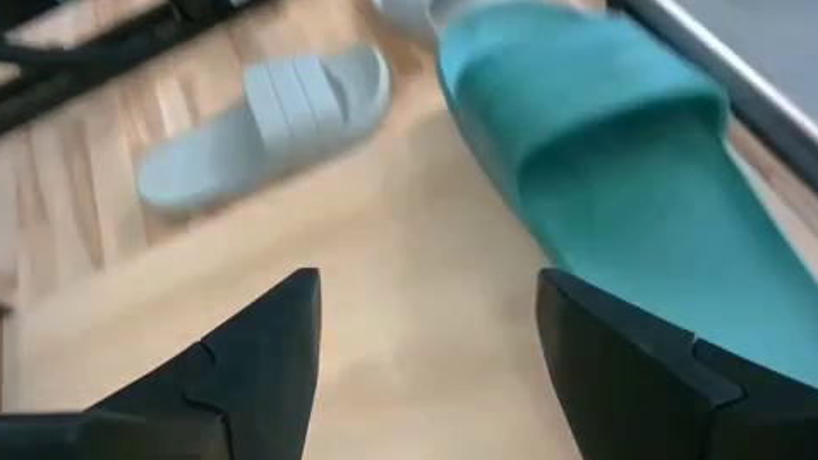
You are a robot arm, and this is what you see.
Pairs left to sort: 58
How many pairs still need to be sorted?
There are 58 pairs left to sort.
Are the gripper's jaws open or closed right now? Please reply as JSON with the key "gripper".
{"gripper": "open"}
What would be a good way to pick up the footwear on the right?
Grip it by the strap
Along the line the hand is pointing, how far ahead of the fingertips does the teal sandal seen at (650, 184) lie? No need to be exact. Write numbers in words.
six inches
Sideways move to line up with the teal sandal seen at (650, 184), please. No need to be exact. Write numbers in words.
right: four inches
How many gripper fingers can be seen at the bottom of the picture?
Two fingers
